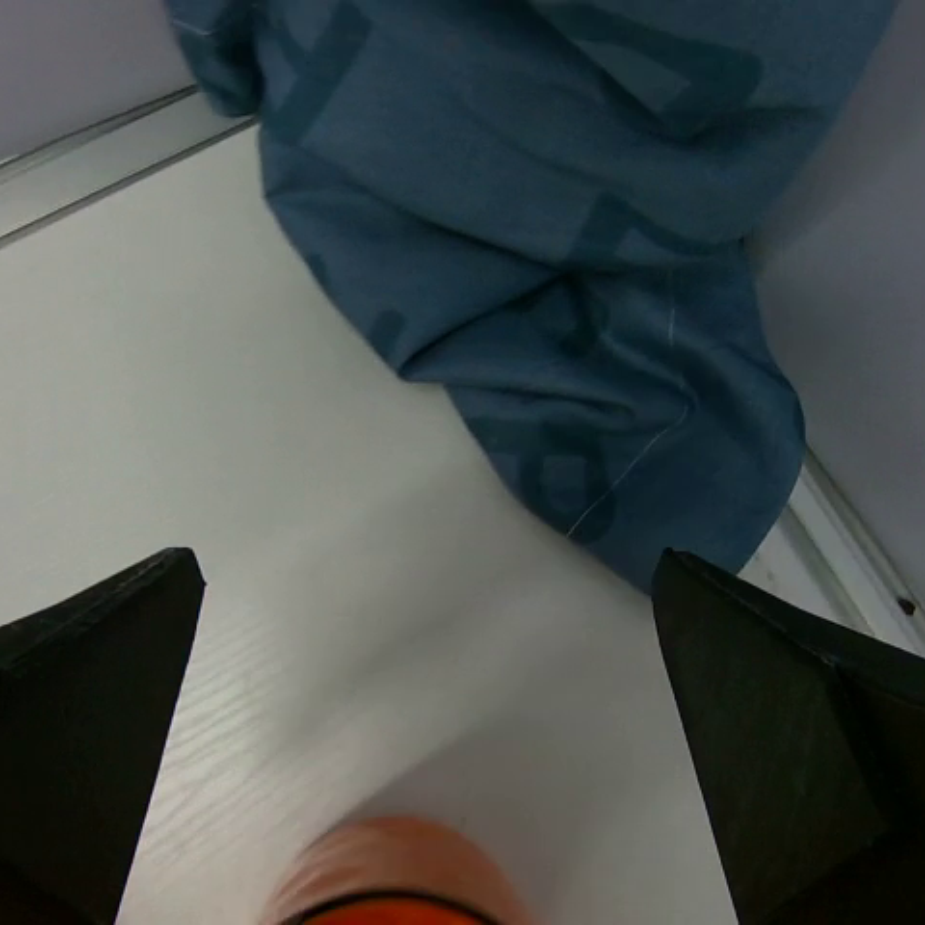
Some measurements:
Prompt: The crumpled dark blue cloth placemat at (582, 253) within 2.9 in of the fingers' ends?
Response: Nope.

